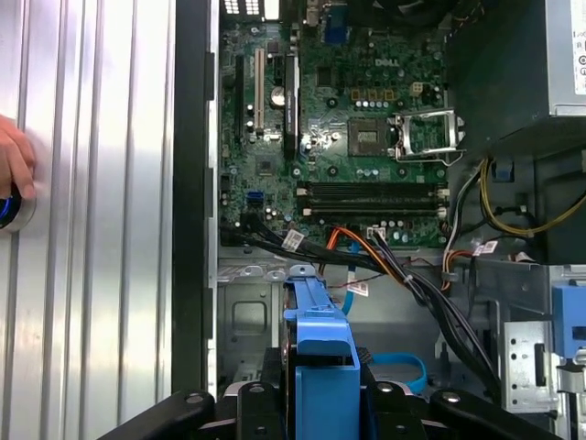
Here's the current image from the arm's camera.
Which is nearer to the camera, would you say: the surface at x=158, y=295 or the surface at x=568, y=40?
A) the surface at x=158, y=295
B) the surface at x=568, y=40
B
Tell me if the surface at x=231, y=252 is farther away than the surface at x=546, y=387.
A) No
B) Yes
B
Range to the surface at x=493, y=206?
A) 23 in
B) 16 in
B
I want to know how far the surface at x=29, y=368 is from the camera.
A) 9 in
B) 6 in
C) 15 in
C
